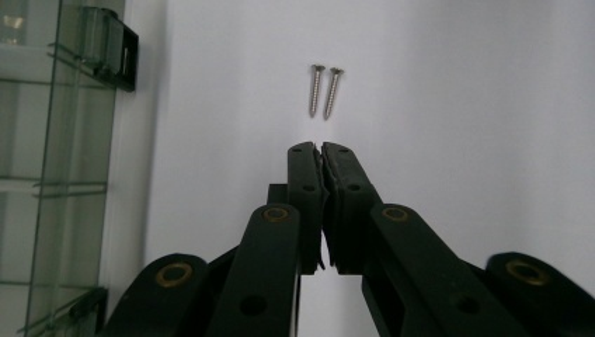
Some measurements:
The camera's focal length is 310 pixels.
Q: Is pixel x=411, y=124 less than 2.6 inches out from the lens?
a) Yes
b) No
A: b
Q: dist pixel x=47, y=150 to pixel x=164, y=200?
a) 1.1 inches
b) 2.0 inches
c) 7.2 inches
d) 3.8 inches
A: b
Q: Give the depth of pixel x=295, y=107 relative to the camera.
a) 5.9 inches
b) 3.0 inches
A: a
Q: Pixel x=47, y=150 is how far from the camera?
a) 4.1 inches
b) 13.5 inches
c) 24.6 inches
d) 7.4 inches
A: a
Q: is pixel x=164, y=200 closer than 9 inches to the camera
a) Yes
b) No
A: a
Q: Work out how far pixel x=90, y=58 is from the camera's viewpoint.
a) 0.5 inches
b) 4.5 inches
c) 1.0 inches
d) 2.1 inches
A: b
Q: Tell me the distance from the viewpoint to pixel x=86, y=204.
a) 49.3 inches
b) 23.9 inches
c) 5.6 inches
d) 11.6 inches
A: c
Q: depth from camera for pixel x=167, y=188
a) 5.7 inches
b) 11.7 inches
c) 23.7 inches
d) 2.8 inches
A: a
